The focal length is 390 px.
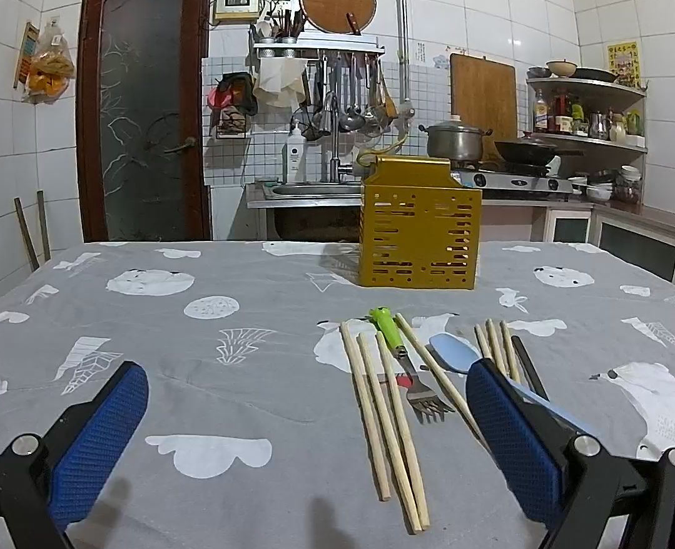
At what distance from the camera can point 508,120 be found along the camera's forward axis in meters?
1.86

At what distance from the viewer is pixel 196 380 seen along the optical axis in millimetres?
280

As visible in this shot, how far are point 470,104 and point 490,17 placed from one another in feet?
1.89

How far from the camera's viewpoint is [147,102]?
1479 millimetres

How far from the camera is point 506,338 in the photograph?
350 millimetres

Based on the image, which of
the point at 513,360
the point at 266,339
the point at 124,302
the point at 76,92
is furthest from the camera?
the point at 76,92

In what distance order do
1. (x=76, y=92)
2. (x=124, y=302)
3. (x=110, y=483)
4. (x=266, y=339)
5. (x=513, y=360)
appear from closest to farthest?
(x=110, y=483), (x=513, y=360), (x=266, y=339), (x=124, y=302), (x=76, y=92)

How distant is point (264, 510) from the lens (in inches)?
6.74

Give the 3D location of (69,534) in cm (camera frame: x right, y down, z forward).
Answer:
(-13.0, 13.5, 12.7)

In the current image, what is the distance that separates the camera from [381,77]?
1.63 meters

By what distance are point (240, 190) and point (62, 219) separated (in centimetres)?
91.1

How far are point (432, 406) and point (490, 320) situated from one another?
0.16 meters

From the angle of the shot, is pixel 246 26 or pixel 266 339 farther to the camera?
pixel 246 26

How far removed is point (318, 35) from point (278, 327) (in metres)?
1.59

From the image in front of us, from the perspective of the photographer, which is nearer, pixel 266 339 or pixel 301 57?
pixel 266 339

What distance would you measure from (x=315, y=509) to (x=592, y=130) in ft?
7.37

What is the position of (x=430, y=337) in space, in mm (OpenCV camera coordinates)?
(90, 60, 363)

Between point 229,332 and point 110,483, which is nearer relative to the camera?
point 110,483

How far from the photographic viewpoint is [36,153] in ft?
4.53

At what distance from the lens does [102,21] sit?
127.8 cm

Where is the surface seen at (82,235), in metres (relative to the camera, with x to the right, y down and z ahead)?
(-1.225, -0.177, 1.573)

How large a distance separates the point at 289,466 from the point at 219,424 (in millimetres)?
60

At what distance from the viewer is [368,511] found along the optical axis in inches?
6.86
